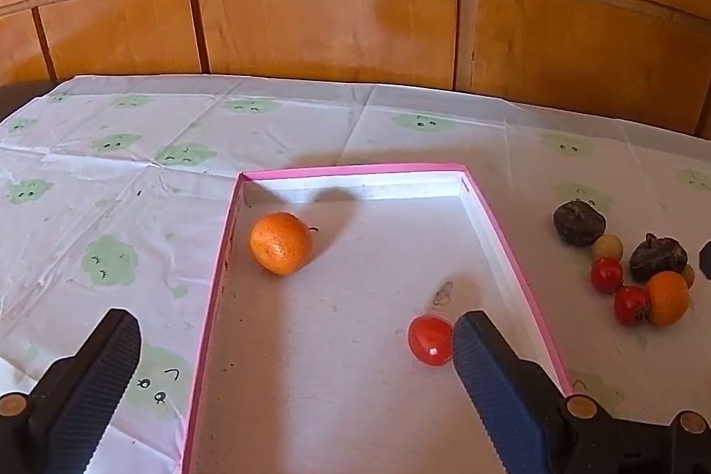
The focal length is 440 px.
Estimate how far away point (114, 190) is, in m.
0.406
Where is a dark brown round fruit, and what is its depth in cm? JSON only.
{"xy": [578, 223], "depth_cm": 29.6}
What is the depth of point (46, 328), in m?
0.269
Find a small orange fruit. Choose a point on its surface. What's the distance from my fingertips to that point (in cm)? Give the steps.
Where the fingertips would meet: pixel (294, 304), depth ≈ 13.1 cm
Small orange fruit: pixel (280, 239), depth ≈ 27.8 cm
Ahead = object depth - fingertip depth = 27.8 - 13.1 = 14.7 cm
Right of the fingertips ≈ -0.9 cm
Down from the fingertips ≈ -0.4 cm
Distance = √(ahead² + right² + down²) = √(14.7² + (-0.9)² + (-0.4)²) = 14.7 cm
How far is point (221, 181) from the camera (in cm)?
39.9
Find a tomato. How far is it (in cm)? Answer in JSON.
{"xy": [431, 336], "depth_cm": 22.2}
